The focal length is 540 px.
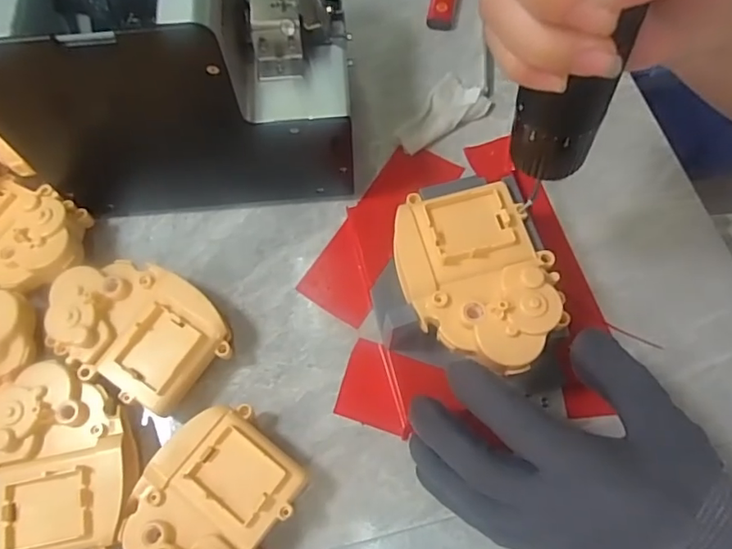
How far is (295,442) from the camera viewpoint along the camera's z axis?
29.7 cm

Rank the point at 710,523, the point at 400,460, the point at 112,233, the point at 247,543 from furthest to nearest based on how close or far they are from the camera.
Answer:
the point at 112,233 > the point at 400,460 > the point at 247,543 > the point at 710,523

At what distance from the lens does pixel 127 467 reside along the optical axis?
0.27 m

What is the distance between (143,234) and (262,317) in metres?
0.10

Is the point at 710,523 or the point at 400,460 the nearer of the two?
the point at 710,523

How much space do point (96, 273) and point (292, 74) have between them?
0.519ft

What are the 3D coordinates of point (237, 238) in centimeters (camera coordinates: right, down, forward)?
(-8.5, -2.3, 34.9)

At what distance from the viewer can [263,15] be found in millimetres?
282

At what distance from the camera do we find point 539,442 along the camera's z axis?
0.731ft

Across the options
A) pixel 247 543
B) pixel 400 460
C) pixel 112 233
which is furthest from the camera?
pixel 112 233

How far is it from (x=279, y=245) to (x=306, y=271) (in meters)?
0.03

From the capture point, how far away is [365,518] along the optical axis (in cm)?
28.3

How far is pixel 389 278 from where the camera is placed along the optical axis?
325 millimetres

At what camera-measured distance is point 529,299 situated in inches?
10.25

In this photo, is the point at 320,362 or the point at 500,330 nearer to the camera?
the point at 500,330

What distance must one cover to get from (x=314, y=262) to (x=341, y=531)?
158 millimetres

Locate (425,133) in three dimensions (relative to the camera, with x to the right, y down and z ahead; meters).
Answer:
(0.039, -0.094, 0.370)

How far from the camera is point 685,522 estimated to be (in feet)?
0.72

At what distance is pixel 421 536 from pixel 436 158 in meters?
0.23

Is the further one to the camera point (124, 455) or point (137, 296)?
point (137, 296)

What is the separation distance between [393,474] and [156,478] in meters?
0.12

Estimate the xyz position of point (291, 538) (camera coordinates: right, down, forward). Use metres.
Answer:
(-0.040, 0.141, 0.277)

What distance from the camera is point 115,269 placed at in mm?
308
